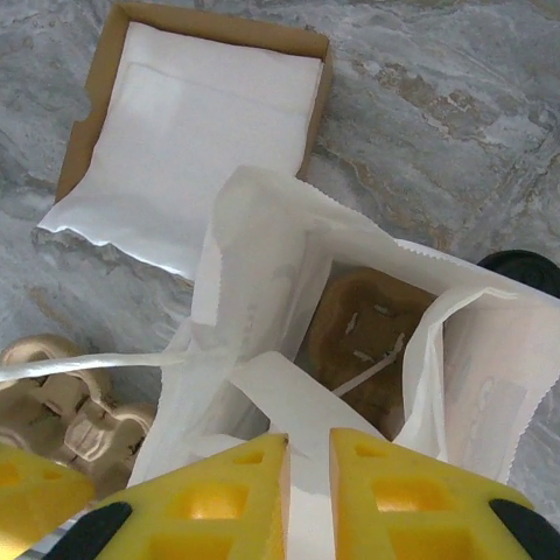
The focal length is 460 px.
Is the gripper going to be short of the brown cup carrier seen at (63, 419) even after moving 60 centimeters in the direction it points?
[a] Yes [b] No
b
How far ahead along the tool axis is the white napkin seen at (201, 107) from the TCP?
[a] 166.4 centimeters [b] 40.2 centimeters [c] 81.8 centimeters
b
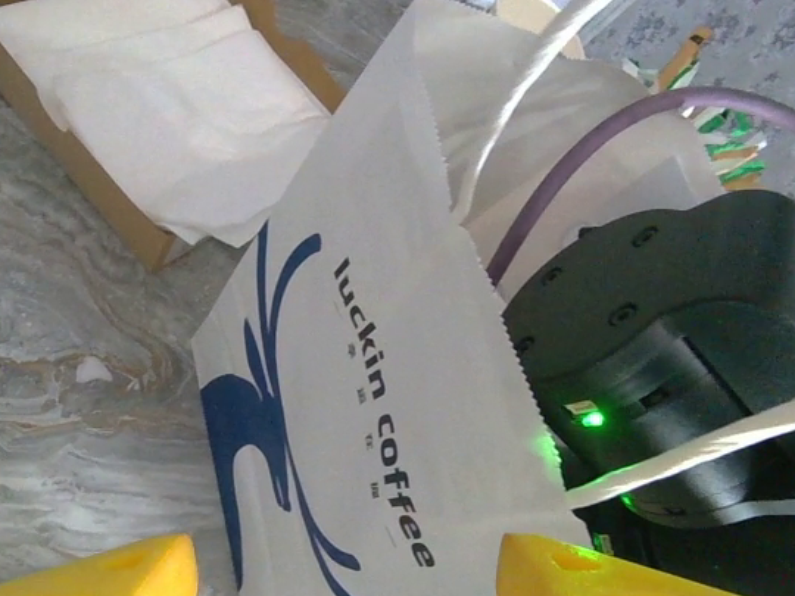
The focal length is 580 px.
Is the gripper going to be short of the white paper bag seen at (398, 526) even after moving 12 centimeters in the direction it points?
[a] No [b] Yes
a
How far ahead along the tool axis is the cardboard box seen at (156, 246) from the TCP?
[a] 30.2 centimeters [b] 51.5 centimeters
a
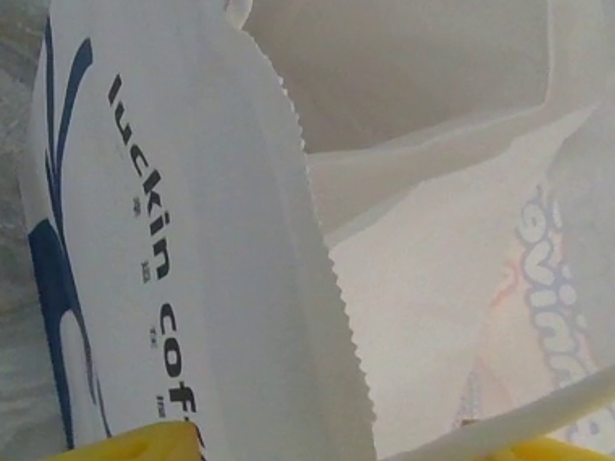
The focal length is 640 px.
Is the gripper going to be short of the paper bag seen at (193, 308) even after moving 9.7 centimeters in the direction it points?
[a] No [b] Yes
a
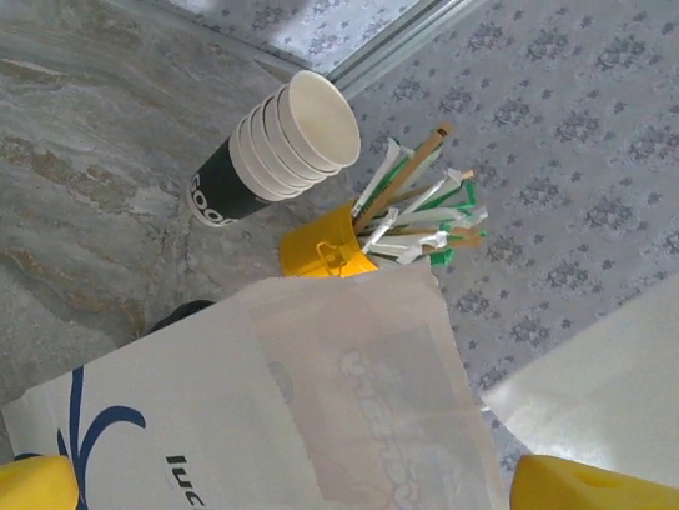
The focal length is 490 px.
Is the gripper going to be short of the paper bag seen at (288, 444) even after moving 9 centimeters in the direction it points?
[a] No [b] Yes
a
